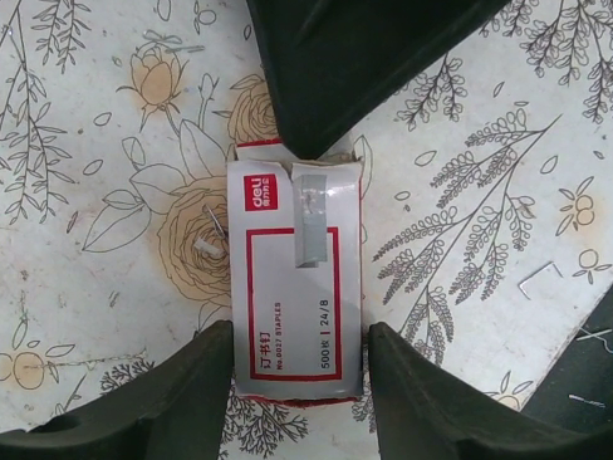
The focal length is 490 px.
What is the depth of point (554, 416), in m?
0.168
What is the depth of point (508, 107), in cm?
14.5
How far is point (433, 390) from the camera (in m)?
0.092
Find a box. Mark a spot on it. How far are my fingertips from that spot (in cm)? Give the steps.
Where the fingertips would meet: pixel (298, 331), depth: about 14.9 cm
Box: pixel (295, 213), depth: about 13.5 cm
Ahead = object depth - fingertip depth = 13.5 - 14.9 = -1.4 cm
Right of the fingertips: about 0.0 cm
Down from the fingertips: about -3.4 cm
Distance = sqrt(ahead^2 + right^2 + down^2) = sqrt((-1.4)^2 + 0.0^2 + (-3.4)^2) = 3.7 cm
